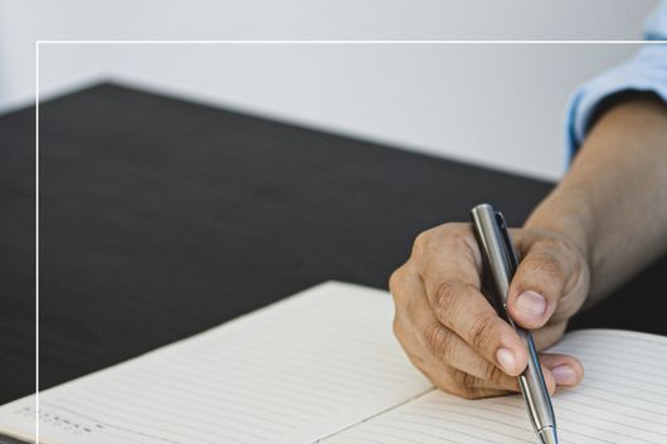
[request] Which one is closer up, the point at <68, 262> or the pen at <497, 292>?
[reply] the pen at <497, 292>
[request] Can you see whether the shirt cuff or the pen clip is farther from the camera?
[reply] the shirt cuff
[request] Estimate the distance between the camera and the point at <34, 380>.
[reply] 43 in
[request] I want to know how far the point at <238, 250> is from the camera.
[reply] 51 in
